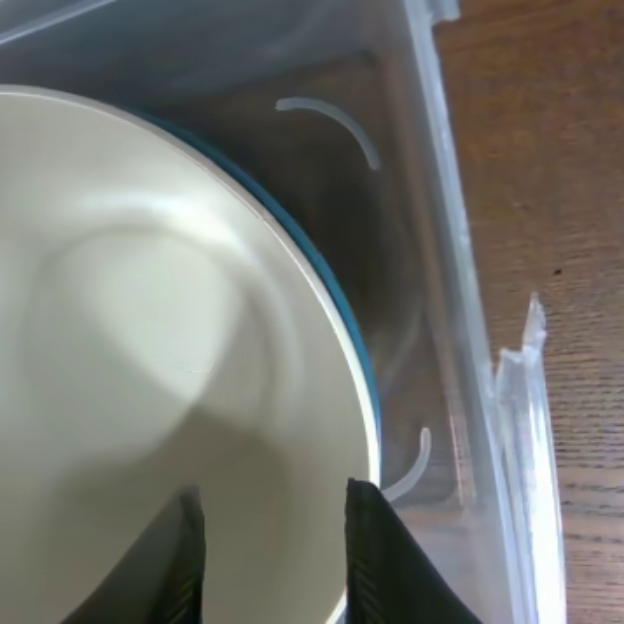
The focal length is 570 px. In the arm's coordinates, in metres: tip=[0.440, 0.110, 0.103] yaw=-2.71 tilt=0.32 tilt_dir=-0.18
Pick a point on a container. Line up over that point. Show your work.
Container: at (292, 76)
Where the gripper would land: (343, 332)
Gap right in the picture ≈ -0.019 m
Gap up in the picture ≈ 0.085 m
Picture right, in the arm's axes = (cos(yaw), sin(yaw)) = (cos(-2.71), sin(-2.71)) = (-0.908, -0.418)
Picture up, in the arm's axes = (-sin(yaw), cos(yaw)) = (0.418, -0.908)
Move = gap right × picture right + gap up × picture up = -0.019 × (-0.908, -0.418) + 0.085 × (0.418, -0.908) = (0.053, -0.069) m
New position = tip + move = (0.440, 0.110) + (0.053, -0.069) = (0.493, 0.041) m
Length of the move = √(0.053² + (-0.069)²) = 0.087 m
Lined up already (within 0.02 m)? 0.087 ≥ 0.02, so no
